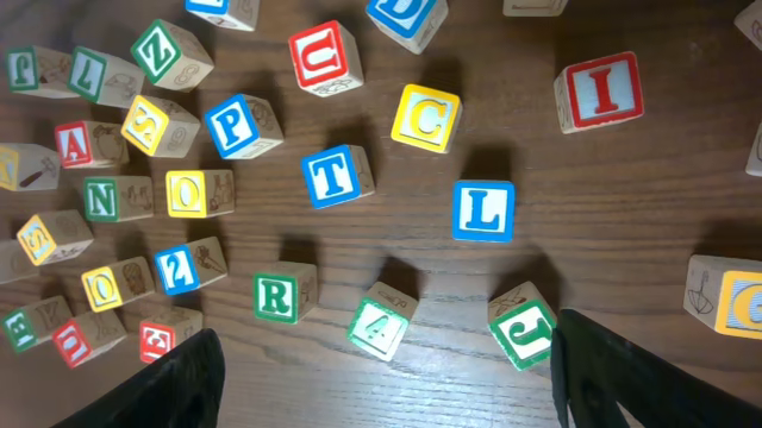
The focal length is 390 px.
If the green-edged cube @ (287, 289) were pushed straight toward the yellow block @ (430, 106), which way would it move from the camera's view, left or right? -> right
Reading the photo as a north-up map, which of the yellow block @ (430, 106) or the green block @ (522, 327) would you reach first when walking in from its southern edge? -> the green block
If the picture were rotated 90 degrees to the right, would the green-edged cube @ (287, 289) sit above or below the green block @ (522, 327)? -> above
A scanner reads this picture one horizontal line at a time, beginning with the top line. Which of the green block @ (522, 327) or the yellow block @ (430, 106) does it reach first? -> the yellow block
For the shortest reach from an image edge to the green block @ (522, 327), should the arm enter from the left or right edge? -> right
